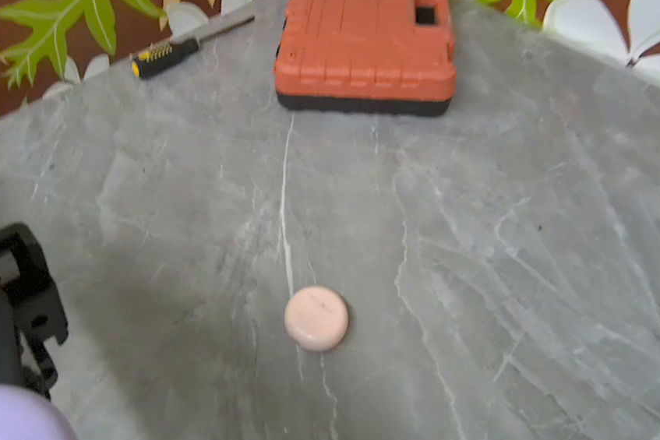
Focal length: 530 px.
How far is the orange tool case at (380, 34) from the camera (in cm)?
57.7
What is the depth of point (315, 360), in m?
0.404
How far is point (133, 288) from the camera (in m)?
0.462
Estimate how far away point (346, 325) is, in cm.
40.6
